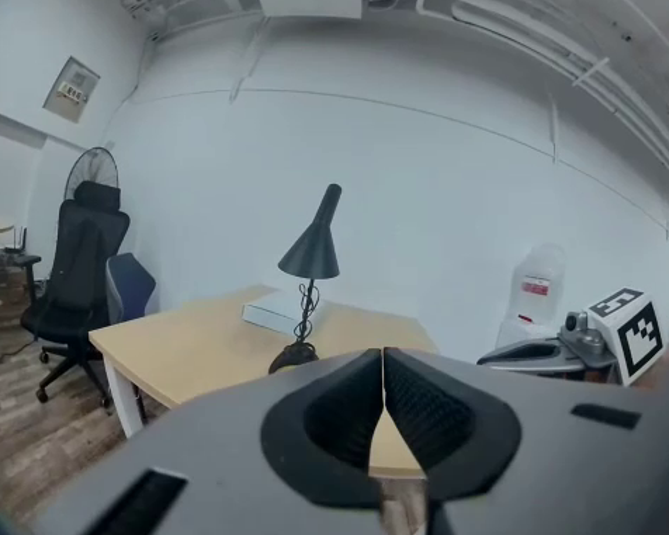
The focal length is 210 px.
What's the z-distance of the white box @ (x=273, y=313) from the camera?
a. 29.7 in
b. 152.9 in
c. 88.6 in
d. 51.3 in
a. 29.7 in
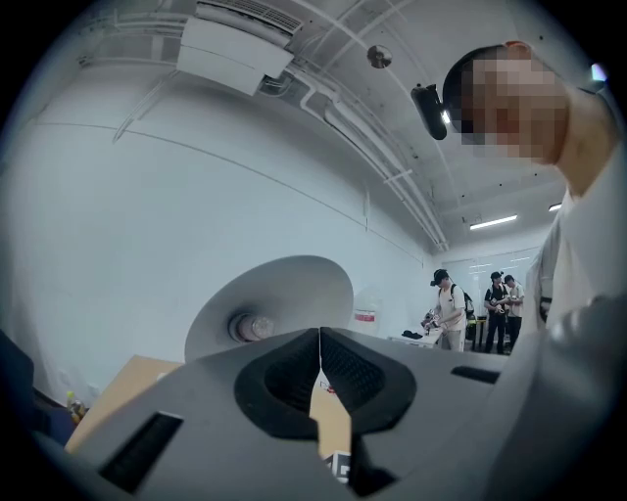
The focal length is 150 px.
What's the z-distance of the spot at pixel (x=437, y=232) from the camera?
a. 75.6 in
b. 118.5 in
b. 118.5 in
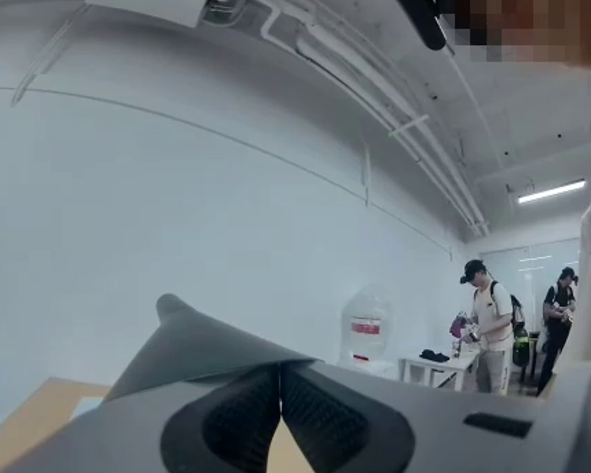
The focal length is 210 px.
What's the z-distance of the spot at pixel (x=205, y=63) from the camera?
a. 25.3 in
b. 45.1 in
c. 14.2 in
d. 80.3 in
b. 45.1 in
